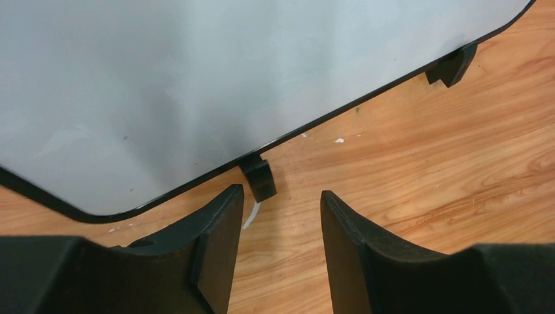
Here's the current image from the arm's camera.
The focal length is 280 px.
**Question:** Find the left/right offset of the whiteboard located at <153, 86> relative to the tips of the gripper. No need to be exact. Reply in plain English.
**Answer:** I need to move sideways to line up with the whiteboard located at <153, 86>, and the move is 4 centimetres to the left.

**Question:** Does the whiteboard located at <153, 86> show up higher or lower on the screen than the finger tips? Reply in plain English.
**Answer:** In the photo, the whiteboard located at <153, 86> appears higher than the finger tips.

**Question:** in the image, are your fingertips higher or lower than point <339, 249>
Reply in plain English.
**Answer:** The fingertips are higher in the image.

